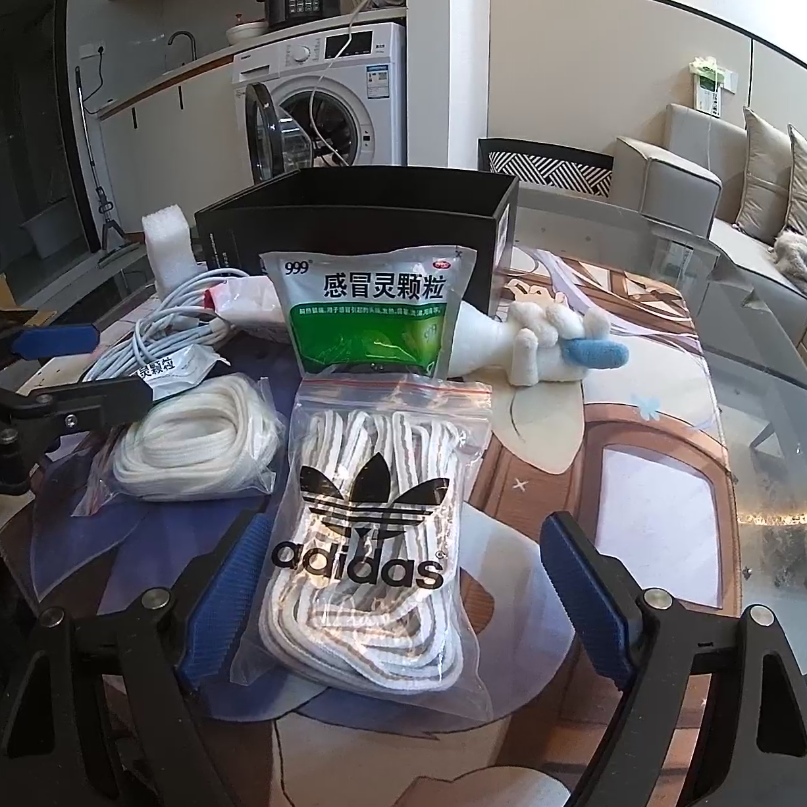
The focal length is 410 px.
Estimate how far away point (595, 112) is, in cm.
107.1
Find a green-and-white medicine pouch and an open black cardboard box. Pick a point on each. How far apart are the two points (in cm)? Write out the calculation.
Green-and-white medicine pouch: pixel (370, 307), depth ≈ 15.7 cm
Open black cardboard box: pixel (360, 214), depth ≈ 17.2 cm
Offset in the image plane ≈ 5.1 cm
Depth offset = 17.2 − 15.7 = 1.5 cm
Total distance = √(offset in the image plane² + depth offset²) = √(5.1² + 1.5²) = 5.3 cm
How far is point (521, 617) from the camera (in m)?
0.110
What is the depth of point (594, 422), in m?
0.169
